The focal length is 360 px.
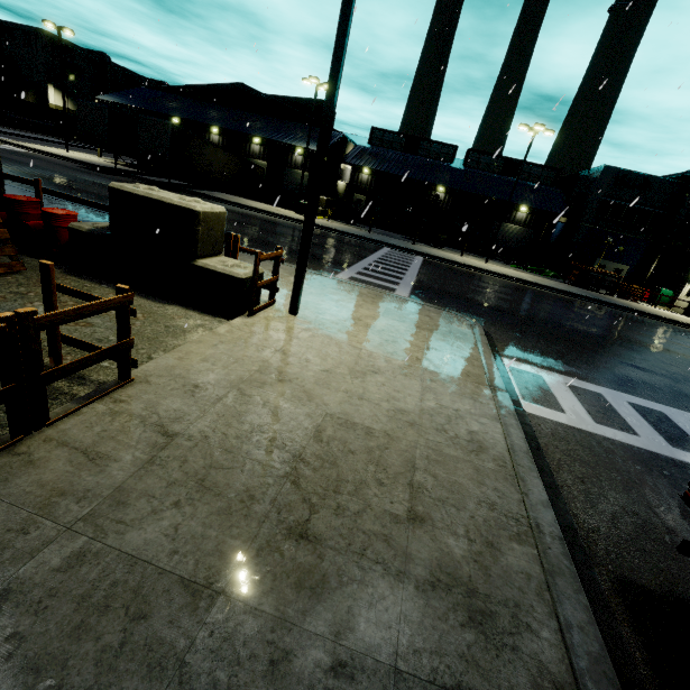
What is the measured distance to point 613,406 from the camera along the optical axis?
7932 millimetres

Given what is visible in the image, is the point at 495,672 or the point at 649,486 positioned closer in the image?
the point at 495,672

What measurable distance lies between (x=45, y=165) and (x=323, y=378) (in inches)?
1167

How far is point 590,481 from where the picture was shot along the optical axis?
5.12m

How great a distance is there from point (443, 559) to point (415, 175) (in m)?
40.1

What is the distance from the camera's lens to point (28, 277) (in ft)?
22.7

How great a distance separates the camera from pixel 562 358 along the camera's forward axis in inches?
412

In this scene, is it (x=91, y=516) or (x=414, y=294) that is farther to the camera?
(x=414, y=294)

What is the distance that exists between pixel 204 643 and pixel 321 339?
5.18 m

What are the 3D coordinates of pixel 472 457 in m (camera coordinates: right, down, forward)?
(1.64, 1.44, 4.58)

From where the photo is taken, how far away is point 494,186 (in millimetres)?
37887

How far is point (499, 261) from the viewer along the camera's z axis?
118 ft

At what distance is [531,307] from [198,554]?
17664 mm

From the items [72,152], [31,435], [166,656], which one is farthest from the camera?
[72,152]

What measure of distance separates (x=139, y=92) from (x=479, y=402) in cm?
4954

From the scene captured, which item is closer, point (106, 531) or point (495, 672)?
point (495, 672)

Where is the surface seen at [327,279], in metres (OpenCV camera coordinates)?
(-0.58, -2.10, 11.59)

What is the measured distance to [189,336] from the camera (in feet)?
20.4

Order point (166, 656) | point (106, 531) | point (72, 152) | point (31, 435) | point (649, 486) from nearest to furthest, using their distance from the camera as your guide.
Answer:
point (166, 656) < point (106, 531) < point (31, 435) < point (649, 486) < point (72, 152)

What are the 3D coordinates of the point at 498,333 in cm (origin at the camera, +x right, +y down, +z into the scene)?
(490, -36, 1136)

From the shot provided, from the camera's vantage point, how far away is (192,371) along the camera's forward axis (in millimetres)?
4943

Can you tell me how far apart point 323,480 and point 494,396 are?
3.96 m

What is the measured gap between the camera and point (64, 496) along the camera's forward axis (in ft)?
9.48
